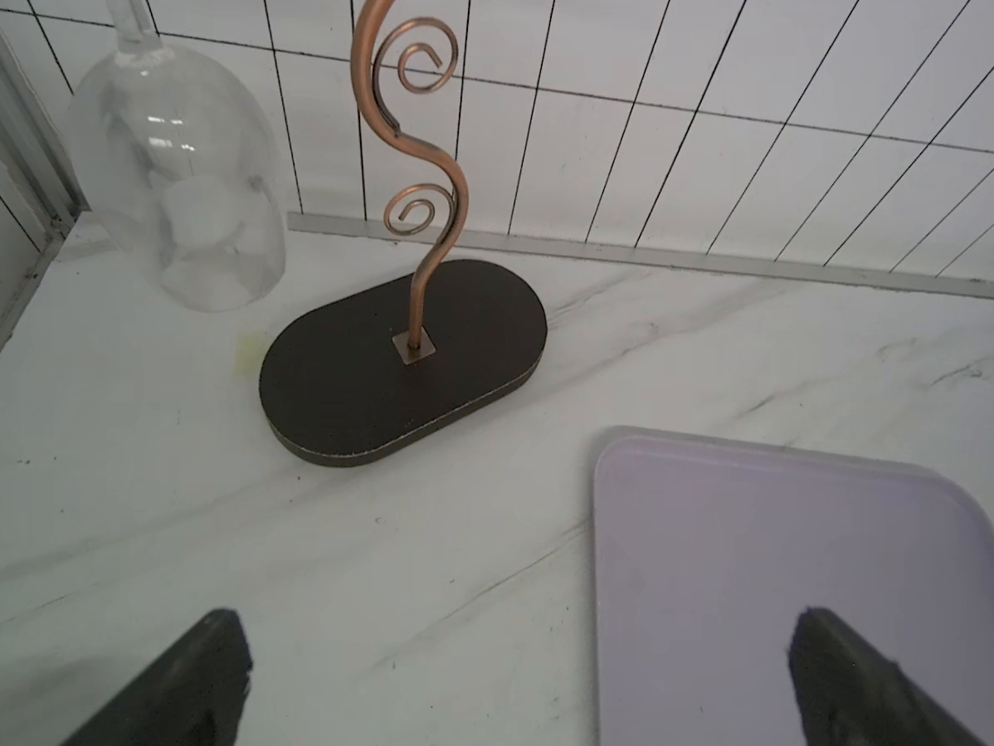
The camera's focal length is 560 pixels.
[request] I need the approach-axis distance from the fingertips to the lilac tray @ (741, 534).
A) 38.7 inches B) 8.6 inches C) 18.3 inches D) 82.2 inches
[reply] B
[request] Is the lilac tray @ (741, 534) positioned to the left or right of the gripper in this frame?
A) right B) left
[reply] A
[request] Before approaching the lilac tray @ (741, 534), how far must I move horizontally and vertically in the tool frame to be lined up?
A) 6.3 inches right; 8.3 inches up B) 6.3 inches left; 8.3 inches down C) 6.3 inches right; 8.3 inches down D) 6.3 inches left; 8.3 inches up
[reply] C
